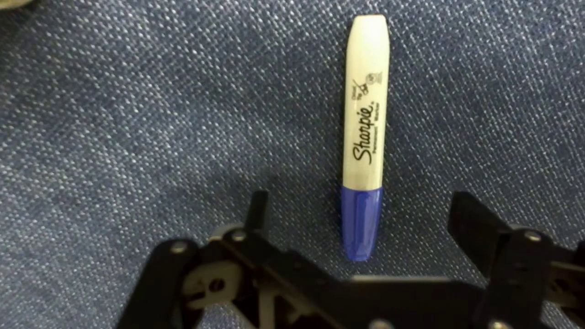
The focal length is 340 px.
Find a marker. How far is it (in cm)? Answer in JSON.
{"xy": [368, 44], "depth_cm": 15.3}
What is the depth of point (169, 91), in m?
0.18
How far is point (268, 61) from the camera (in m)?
0.17
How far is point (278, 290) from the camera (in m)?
0.09
